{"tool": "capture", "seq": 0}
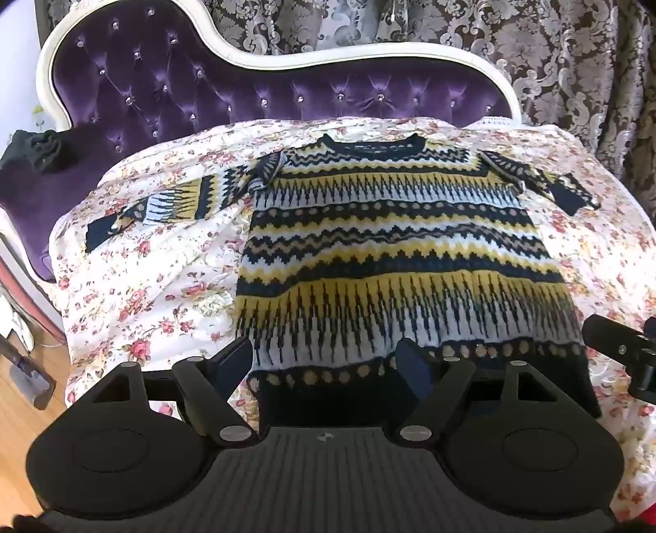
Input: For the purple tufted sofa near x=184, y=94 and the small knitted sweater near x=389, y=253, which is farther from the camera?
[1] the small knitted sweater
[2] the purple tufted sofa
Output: [2] the purple tufted sofa
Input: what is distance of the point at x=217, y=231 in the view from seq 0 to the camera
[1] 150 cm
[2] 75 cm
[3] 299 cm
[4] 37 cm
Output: [4] 37 cm
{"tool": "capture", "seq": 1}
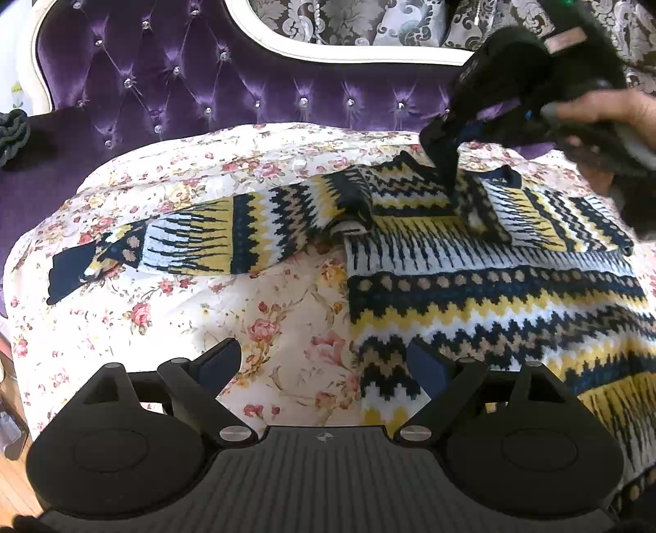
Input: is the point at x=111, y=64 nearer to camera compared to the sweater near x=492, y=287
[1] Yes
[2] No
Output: [2] No
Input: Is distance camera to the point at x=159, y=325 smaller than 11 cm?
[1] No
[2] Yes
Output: [1] No
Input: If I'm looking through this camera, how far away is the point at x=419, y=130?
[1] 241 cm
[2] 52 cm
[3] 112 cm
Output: [2] 52 cm
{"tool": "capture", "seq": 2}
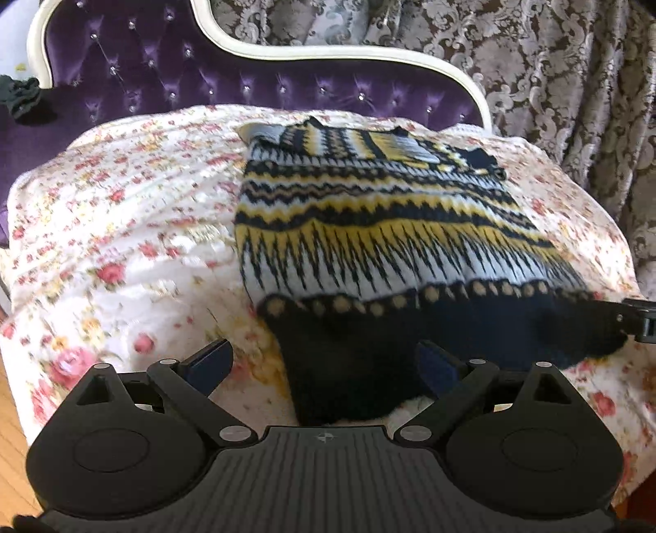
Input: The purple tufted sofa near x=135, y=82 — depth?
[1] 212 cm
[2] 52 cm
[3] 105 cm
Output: [2] 52 cm
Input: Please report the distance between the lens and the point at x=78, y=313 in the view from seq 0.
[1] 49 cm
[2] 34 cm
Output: [2] 34 cm
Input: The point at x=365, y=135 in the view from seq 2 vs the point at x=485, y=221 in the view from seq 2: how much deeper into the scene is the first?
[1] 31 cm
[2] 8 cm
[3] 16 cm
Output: [3] 16 cm
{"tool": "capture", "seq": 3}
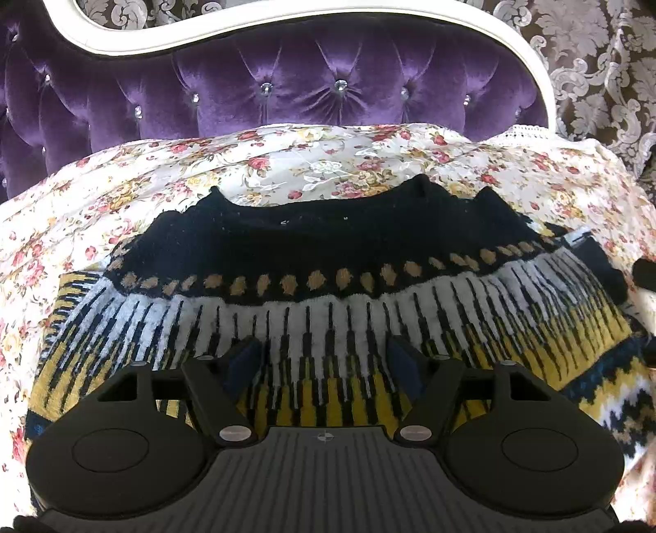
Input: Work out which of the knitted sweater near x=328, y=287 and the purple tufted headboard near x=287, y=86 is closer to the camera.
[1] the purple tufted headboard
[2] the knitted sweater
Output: [2] the knitted sweater
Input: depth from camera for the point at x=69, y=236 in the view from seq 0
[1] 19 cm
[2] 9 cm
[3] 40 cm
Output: [3] 40 cm
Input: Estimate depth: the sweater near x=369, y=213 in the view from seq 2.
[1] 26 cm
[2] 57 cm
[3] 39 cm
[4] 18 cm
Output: [1] 26 cm
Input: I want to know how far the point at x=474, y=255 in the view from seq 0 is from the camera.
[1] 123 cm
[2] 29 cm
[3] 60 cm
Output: [2] 29 cm
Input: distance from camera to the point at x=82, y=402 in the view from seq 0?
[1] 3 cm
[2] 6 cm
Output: [2] 6 cm
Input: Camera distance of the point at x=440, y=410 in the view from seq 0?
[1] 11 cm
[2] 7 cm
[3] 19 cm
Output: [2] 7 cm
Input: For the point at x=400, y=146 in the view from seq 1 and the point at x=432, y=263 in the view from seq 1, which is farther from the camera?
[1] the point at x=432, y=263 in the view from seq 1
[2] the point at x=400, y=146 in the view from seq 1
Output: [2] the point at x=400, y=146 in the view from seq 1
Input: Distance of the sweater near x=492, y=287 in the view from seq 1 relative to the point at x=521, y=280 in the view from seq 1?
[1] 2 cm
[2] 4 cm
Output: [2] 4 cm
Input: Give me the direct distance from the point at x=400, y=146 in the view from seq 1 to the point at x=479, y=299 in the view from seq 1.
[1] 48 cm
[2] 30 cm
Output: [2] 30 cm
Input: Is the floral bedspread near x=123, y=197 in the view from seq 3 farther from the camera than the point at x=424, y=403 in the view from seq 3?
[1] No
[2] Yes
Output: [2] Yes
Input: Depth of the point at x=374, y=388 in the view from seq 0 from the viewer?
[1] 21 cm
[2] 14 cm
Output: [1] 21 cm
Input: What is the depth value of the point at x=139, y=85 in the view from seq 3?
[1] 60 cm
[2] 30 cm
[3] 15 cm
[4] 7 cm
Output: [2] 30 cm
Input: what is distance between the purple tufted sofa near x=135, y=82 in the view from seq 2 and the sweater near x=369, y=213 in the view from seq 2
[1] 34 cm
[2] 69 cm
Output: [2] 69 cm
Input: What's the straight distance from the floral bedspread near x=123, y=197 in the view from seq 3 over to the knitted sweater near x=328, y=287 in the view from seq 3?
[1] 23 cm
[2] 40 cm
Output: [1] 23 cm
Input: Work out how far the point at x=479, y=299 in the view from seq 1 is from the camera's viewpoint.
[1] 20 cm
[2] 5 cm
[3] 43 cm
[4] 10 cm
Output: [1] 20 cm
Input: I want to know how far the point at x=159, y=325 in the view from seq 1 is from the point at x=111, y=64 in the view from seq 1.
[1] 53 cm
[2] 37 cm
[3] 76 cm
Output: [1] 53 cm
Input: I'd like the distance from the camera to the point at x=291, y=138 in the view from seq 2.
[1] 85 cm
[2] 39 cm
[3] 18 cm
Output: [2] 39 cm
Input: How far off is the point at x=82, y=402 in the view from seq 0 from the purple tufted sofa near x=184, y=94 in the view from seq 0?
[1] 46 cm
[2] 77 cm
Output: [2] 77 cm
